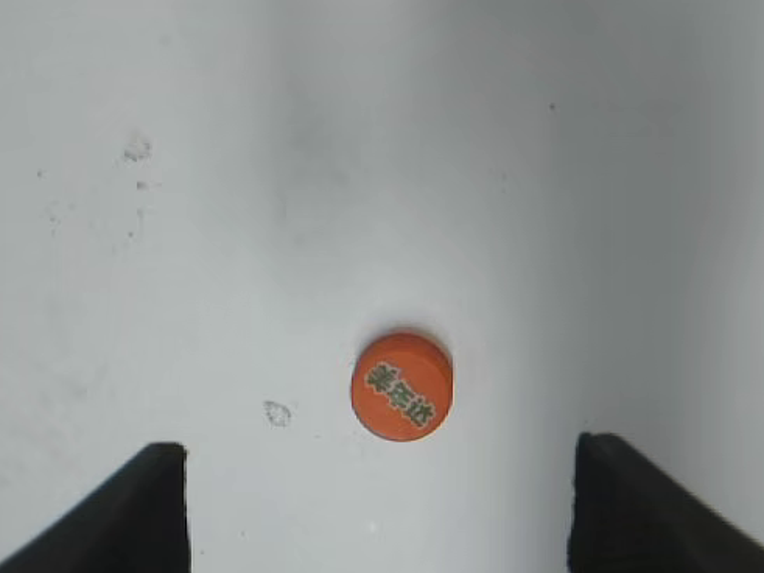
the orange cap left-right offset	0.7 centimetres to the right
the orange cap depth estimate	21.2 centimetres
